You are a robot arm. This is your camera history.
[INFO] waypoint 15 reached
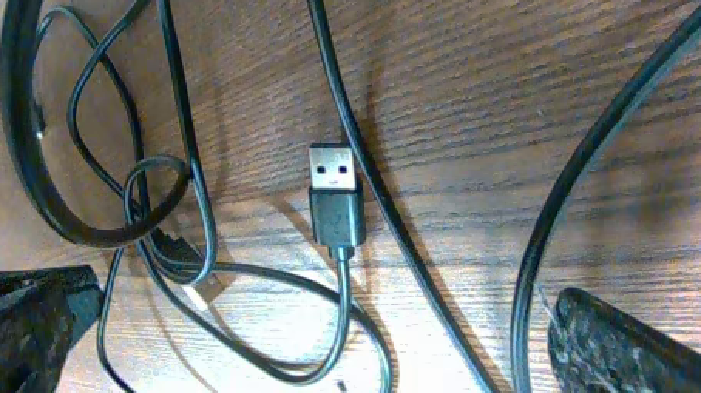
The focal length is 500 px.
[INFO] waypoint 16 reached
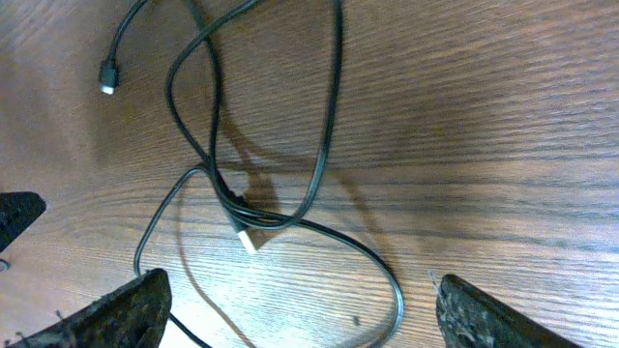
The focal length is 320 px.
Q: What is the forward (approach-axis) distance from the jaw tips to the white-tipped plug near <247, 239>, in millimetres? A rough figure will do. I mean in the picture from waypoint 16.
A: I'd say 62 millimetres.
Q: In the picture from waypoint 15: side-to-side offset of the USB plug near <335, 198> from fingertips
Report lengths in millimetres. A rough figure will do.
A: Probably 6 millimetres to the right.
